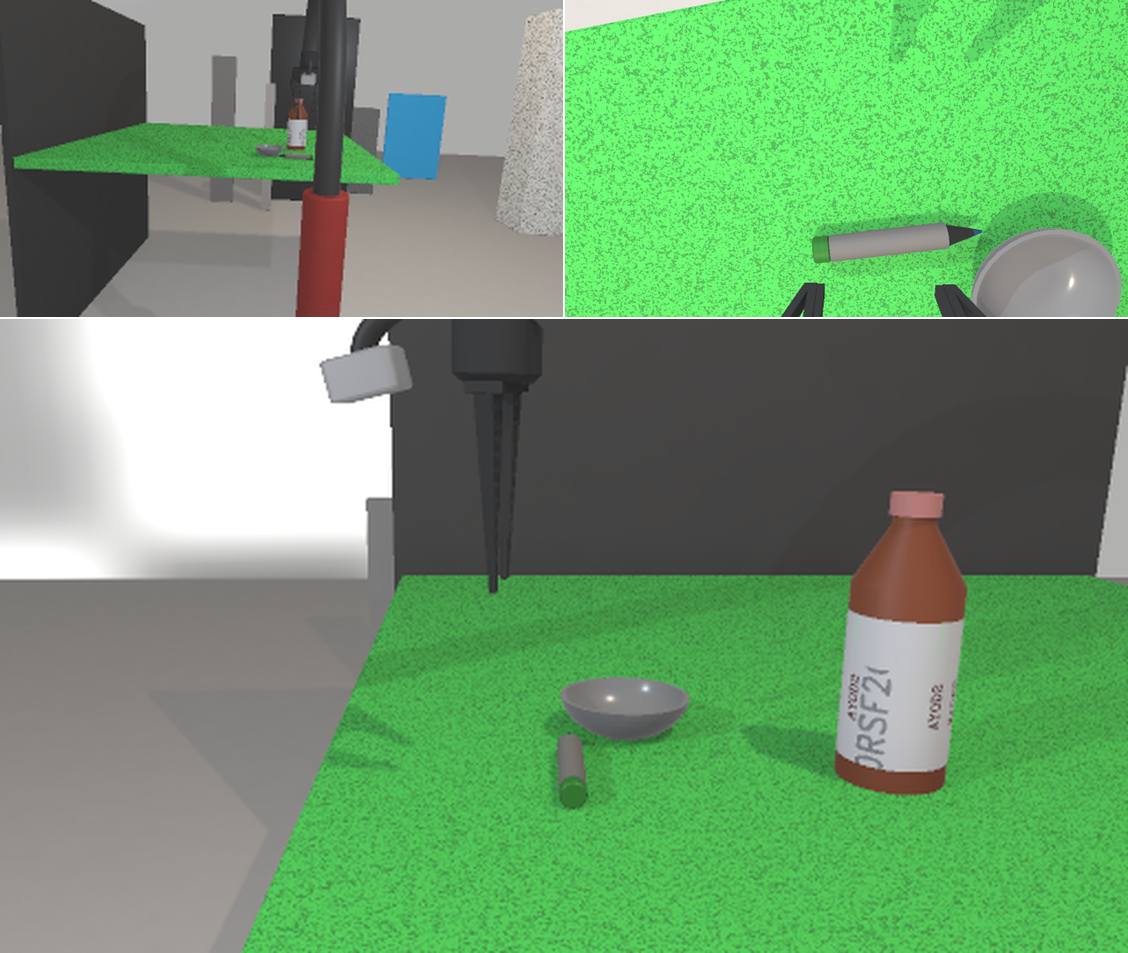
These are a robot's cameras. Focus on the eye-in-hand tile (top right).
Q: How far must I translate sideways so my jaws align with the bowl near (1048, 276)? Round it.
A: Right: 5 in
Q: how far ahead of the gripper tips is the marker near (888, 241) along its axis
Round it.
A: 4 in
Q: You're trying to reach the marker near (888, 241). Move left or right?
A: Right
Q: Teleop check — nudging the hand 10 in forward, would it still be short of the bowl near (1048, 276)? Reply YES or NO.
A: NO
